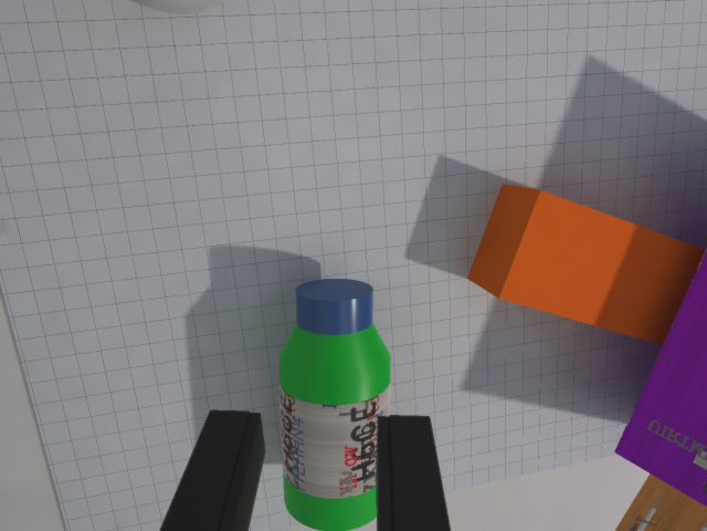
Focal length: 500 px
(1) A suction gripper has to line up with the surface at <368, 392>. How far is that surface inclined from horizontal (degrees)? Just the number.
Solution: 24
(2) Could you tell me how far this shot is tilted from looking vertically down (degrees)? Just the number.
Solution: 18
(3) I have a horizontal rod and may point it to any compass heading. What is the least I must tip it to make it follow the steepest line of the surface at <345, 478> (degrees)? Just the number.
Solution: 0
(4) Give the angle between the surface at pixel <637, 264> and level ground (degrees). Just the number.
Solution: 0
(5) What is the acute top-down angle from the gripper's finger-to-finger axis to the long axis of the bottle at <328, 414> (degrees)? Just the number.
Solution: 89
